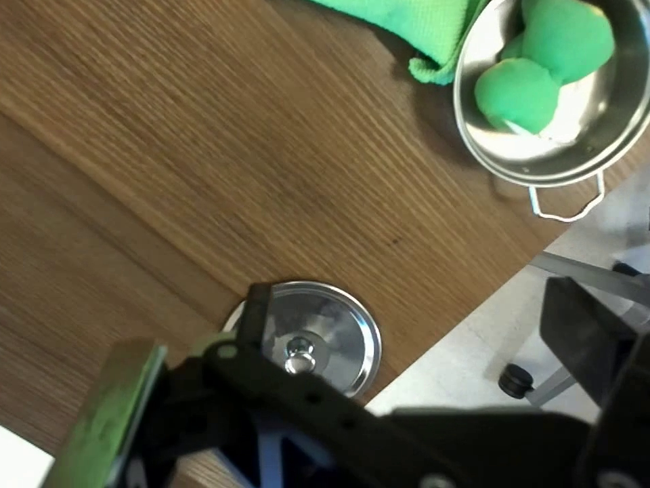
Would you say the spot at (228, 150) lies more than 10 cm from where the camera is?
Yes

